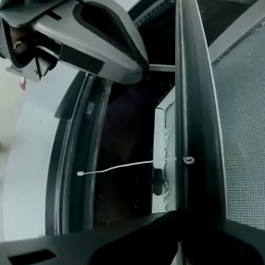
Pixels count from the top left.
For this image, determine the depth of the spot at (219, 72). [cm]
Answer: That's 36.1 centimeters.
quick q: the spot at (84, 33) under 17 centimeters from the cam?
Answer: Yes.
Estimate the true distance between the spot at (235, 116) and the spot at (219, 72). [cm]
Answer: Straight line: 17.7 centimeters.
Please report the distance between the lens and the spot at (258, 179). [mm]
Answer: Roughly 182 millimeters.
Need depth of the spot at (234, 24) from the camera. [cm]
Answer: Around 25.8 centimeters.
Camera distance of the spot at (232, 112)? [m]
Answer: Approximately 0.280 meters.
